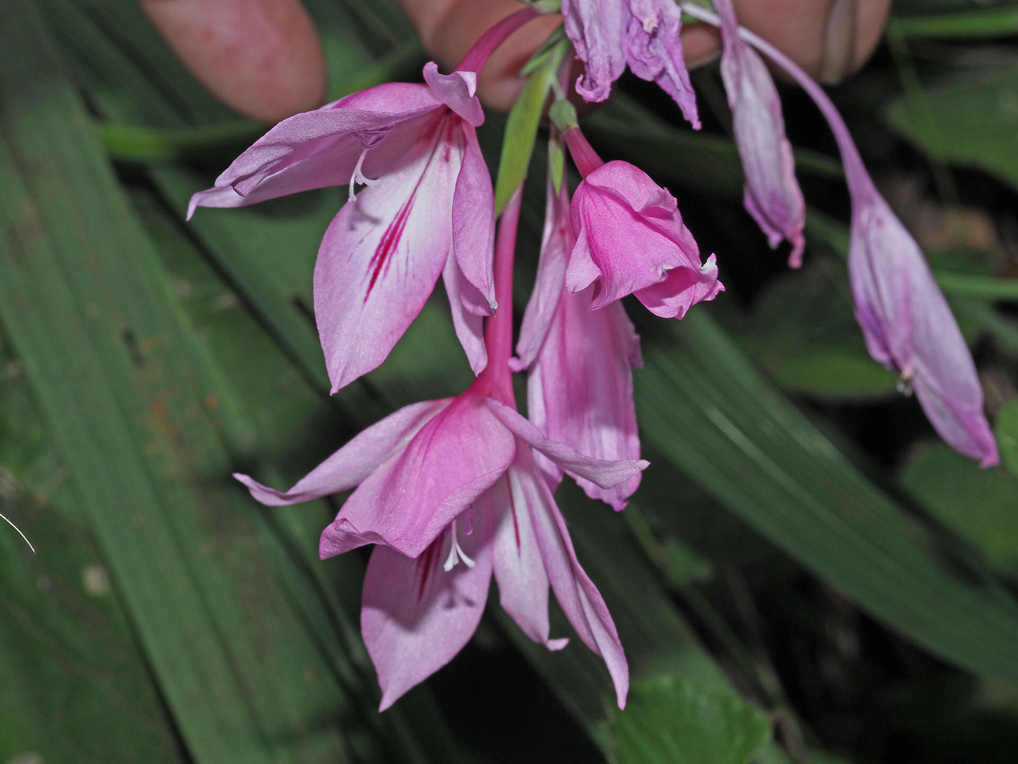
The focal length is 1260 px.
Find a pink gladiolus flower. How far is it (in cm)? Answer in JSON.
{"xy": [455, 522], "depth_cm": 14.4}
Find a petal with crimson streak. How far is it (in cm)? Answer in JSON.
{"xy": [386, 254], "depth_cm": 14.5}
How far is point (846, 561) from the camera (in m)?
0.210
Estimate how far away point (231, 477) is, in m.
0.216
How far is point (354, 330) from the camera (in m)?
0.141
